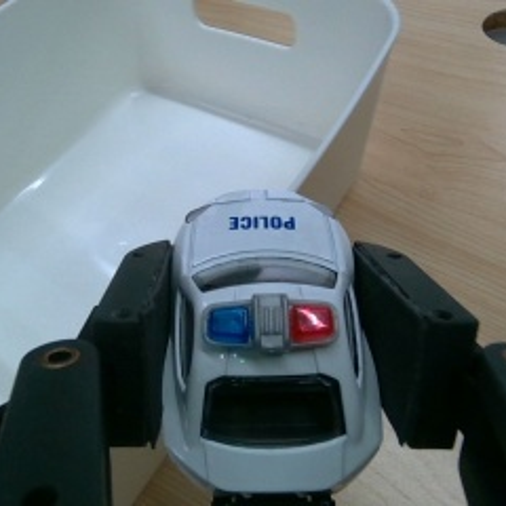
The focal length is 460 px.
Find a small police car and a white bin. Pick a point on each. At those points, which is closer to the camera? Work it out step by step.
Small police car: pixel (270, 424), depth ≈ 7.8 cm
White bin: pixel (28, 157), depth ≈ 29.0 cm
Comparison: 7.8 < 29.0
Answer: small police car
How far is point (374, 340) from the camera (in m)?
0.087
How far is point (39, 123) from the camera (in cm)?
28.7
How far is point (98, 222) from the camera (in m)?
0.274
